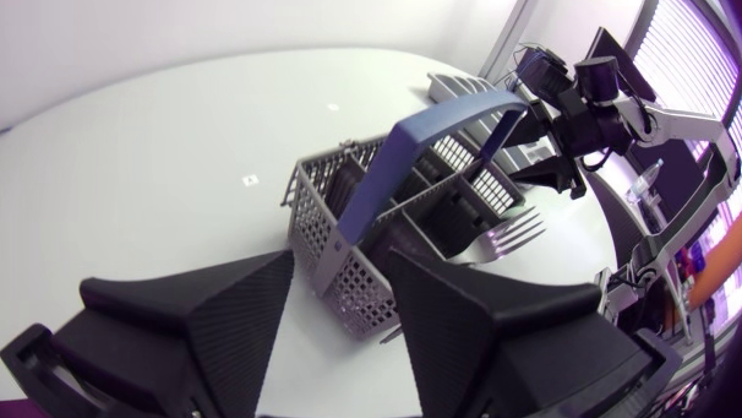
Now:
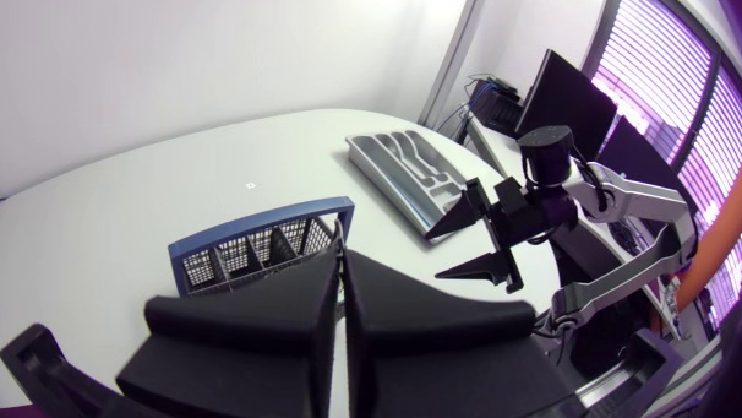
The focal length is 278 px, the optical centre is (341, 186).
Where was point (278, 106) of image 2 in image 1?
[344, 38]
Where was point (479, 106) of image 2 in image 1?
[528, 73]
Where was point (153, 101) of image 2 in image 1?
[210, 11]
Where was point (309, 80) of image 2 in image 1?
[377, 16]
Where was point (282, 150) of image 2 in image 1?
[357, 78]
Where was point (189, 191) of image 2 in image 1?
[256, 108]
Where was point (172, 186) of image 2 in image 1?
[232, 102]
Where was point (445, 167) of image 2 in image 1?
hidden
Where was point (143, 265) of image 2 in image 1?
[197, 191]
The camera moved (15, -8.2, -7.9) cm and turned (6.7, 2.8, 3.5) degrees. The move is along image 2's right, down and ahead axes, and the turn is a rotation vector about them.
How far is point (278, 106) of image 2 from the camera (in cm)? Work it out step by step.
Match in image 1: (344, 38)
Lens distortion: too large to triangulate
Estimated depth: about 85.3 cm
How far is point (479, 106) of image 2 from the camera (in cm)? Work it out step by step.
Match in image 1: (528, 73)
Lens distortion: too large to triangulate
Estimated depth: about 131.9 cm
